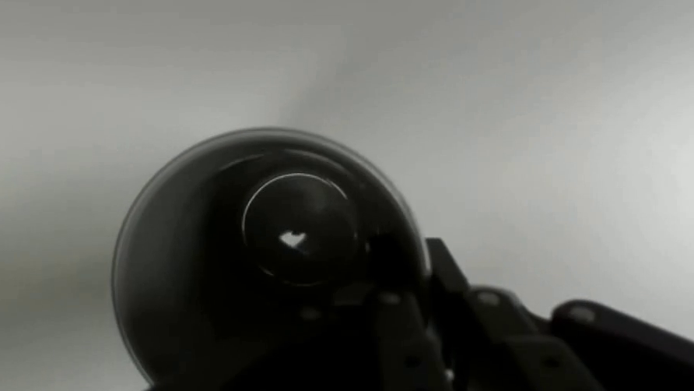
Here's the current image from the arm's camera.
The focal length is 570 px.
How far away from the viewer does point (75, 202) sit?
about 27.1 cm
Depth comparison between point (652, 337) and point (669, 191): which is farther?
point (669, 191)
From the camera, how far is point (271, 12)?
about 26.7 cm
What's the depth to point (549, 86)?
about 26.9 cm
Range to point (397, 33)?
about 26.7 cm
Can you tell how far point (556, 8) is from the camera?
about 26.7 cm
How far are point (652, 337) and point (397, 33) from each other?
about 18.7 cm
